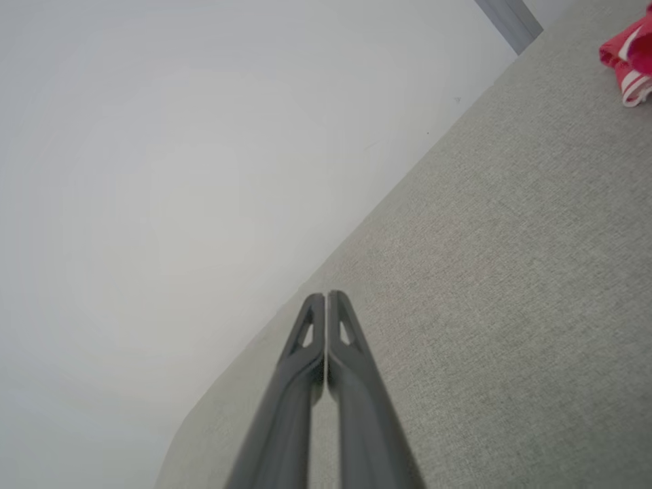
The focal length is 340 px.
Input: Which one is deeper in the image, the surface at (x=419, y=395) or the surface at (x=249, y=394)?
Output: The surface at (x=249, y=394).
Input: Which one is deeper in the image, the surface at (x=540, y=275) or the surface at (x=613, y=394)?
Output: The surface at (x=540, y=275).
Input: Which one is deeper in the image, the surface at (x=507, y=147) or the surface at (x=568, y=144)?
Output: The surface at (x=507, y=147).
